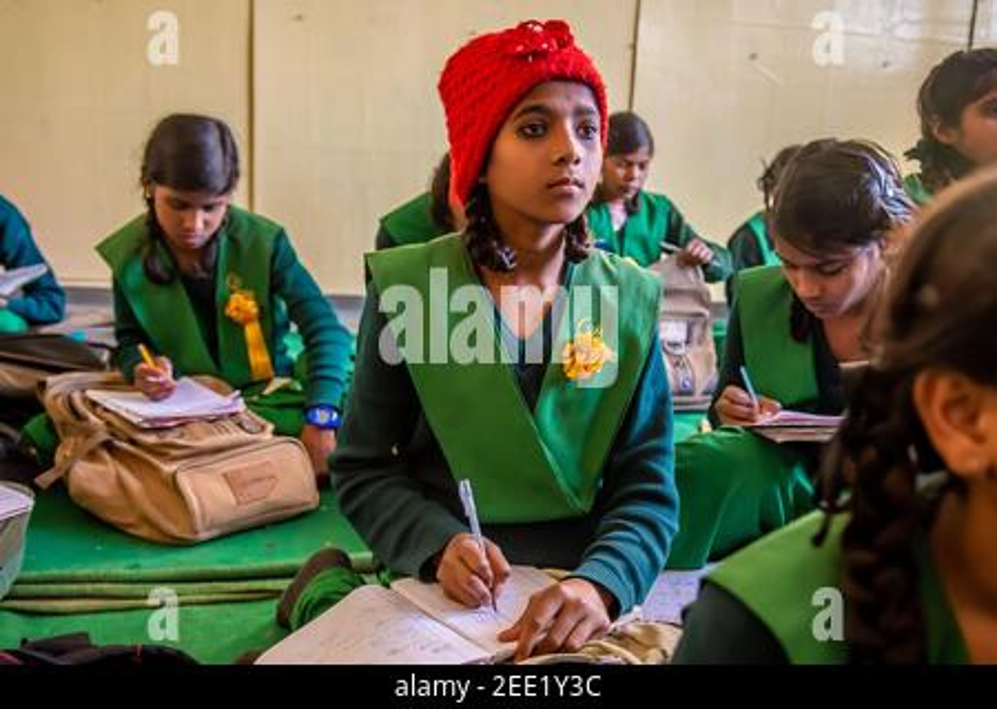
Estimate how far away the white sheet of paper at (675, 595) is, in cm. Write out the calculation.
Edges: (640, 618), (710, 566)
True size ≈ 14.4 cm
Size in the image = √((710 − 640)² + (618 − 566)²) = 87 px
Focal length ≈ 1080 px
Depth = focal length × true size ÷ size in the image = 1080 × 14.4 ÷ 87 = 178.8 cm
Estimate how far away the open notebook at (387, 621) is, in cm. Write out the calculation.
Edges: (257, 662), (554, 580)
True size ≈ 33.3 cm
Size in the image = √((554 − 257)² + (662 − 580)²) = 308 px
Depth = focal length × true size ÷ size in the image = 1080 × 33.3 ÷ 308 = 116.8 cm
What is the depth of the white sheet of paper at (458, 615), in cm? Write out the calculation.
Edges: (391, 583), (551, 583)
True size ≈ 17.9 cm
Size in the image = 551 − 391 = 160 px
Depth = focal length × true size ÷ size in the image = 1080 × 17.9 ÷ 160 = 120.8 cm
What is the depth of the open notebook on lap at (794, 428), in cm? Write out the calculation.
Edges: (747, 426), (839, 426)
True size ≈ 14.4 cm
Size in the image = 839 − 747 = 92 px
Depth = focal length × true size ÷ size in the image = 1080 × 14.4 ÷ 92 = 169.0 cm
